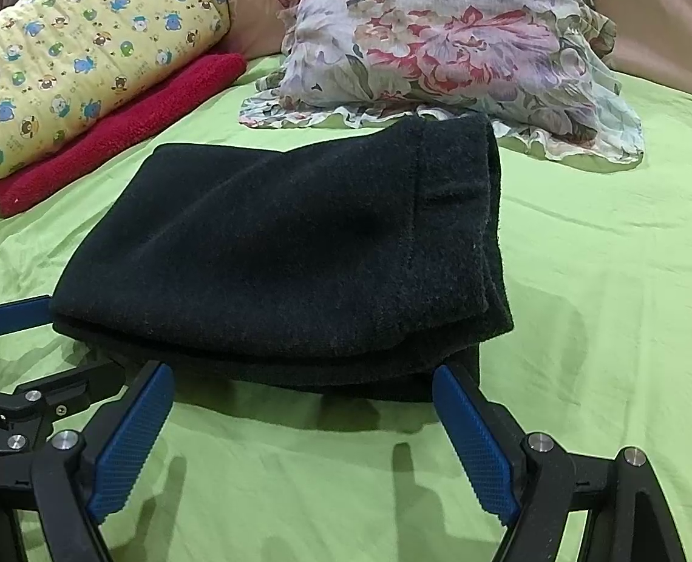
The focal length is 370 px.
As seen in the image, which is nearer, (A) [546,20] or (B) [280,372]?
(B) [280,372]

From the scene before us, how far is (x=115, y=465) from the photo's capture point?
67 mm

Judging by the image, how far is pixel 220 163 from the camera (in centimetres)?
21.4

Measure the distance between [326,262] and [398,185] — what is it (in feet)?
0.145

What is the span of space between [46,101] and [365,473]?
1.999 ft

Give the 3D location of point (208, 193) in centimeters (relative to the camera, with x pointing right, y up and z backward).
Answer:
(-7.5, 4.8, -19.3)

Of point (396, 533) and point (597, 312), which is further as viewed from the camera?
point (597, 312)

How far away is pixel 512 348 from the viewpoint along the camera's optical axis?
0.597ft

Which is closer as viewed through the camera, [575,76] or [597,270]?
[597,270]

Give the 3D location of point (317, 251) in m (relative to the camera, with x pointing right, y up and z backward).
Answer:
(-0.012, 0.012, -0.156)

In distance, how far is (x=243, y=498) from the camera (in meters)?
0.137

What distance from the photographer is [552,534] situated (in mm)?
50

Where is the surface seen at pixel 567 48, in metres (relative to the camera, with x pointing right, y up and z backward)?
(0.241, 0.233, -0.282)

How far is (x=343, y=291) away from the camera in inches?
5.73

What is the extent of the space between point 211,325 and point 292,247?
1.89 inches

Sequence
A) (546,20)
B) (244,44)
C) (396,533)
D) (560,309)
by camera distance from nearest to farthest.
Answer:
(396,533) < (560,309) < (546,20) < (244,44)

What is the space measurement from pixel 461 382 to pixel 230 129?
0.447 m

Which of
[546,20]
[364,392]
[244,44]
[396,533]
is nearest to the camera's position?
[396,533]

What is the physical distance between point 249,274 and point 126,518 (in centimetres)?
13.5

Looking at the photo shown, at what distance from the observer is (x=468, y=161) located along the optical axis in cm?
14.5

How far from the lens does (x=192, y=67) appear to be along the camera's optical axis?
55.5 centimetres

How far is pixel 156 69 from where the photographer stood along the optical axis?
50.3 cm

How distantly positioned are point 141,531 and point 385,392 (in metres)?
0.133
